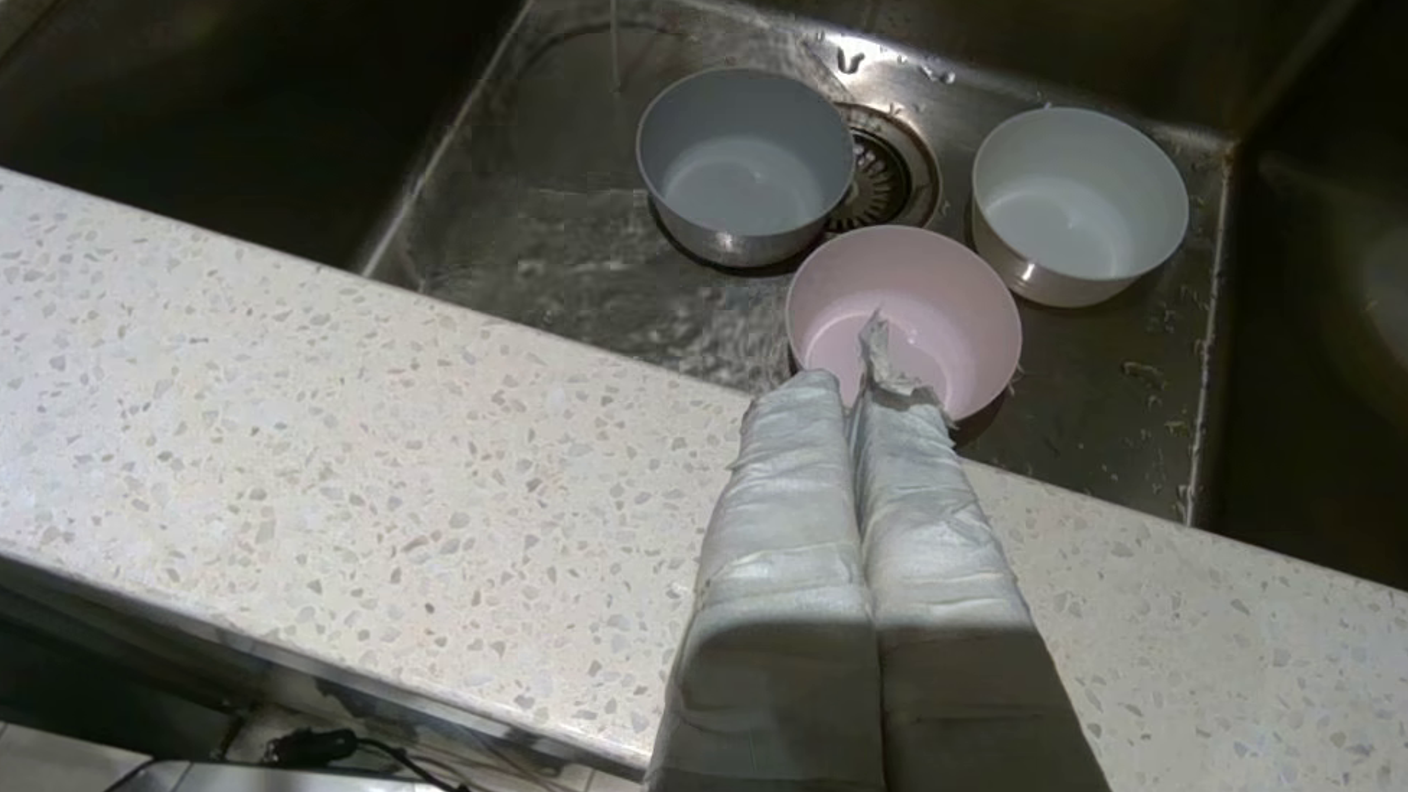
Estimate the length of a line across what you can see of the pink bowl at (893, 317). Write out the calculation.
True span ≈ 12.9 cm
Edge pixels: (786, 302), (1020, 336)
Span in the image = √((1020 - 786)² + (336 - 302)²) = 236 px
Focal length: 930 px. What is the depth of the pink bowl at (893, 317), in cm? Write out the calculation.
Depth = focal length × true span / span in the image = 930 × 12.9 / 236 = 50.8 cm
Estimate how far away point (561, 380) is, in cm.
24.4
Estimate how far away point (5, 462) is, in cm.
22.3
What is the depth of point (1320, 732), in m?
0.217
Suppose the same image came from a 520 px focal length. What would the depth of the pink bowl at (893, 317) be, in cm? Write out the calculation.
Depth = focal length × true span / span in the image = 520 × 12.9 / 236 = 28.4 cm
